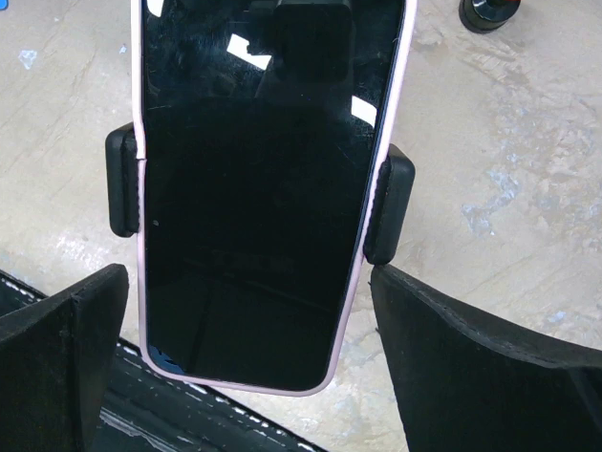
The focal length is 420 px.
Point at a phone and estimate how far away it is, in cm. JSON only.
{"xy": [269, 69], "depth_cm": 11.6}
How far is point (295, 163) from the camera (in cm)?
12.6
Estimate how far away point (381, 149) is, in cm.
12.1
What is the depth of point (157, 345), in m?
0.16
